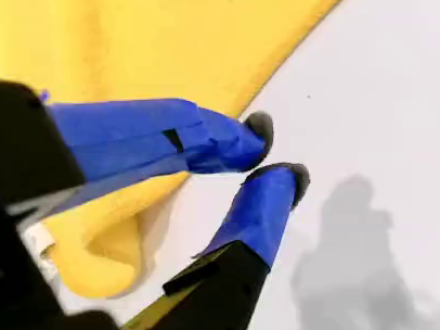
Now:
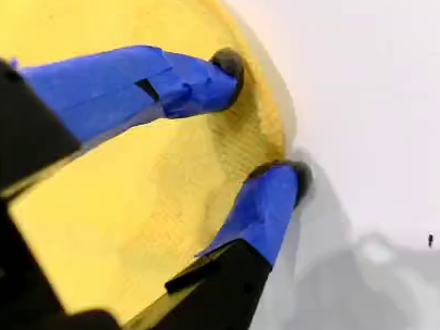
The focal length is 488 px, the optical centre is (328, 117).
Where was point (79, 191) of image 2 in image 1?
out of view
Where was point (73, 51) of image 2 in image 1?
out of view
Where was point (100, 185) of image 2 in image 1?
out of view
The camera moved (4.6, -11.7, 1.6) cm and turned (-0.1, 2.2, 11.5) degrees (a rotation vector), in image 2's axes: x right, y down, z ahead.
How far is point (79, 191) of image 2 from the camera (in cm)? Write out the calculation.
In image 1: out of view, so can't triangulate
Depth ≈ 18.3 cm
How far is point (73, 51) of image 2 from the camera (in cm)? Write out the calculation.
In image 1: out of view, so can't triangulate
Depth ≈ 18.5 cm
